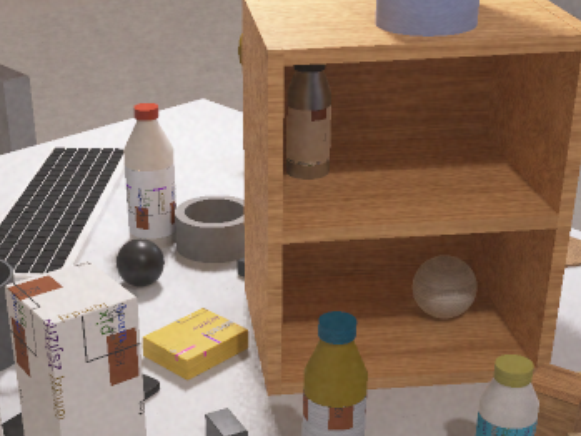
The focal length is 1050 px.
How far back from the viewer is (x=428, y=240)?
1.224m

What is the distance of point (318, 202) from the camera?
100.9 centimetres

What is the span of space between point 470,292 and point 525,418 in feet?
0.866

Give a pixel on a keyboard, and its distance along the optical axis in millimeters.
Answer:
(55, 210), 1387 millimeters

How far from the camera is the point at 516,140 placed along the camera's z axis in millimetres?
1085

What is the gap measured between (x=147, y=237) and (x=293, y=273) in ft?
0.688

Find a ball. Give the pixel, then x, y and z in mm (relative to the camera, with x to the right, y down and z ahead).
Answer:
[445, 287], at (158, 72, 1100)

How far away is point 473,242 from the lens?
1233 mm

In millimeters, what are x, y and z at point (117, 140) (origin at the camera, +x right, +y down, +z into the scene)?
(-278, -124, 1684)

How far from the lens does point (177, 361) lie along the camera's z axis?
41.09 inches

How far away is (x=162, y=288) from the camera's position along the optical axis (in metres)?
1.222

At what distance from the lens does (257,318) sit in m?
1.087

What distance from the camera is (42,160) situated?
5.131 feet

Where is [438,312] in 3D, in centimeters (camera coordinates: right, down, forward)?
(15.4, 9.9, 111.3)
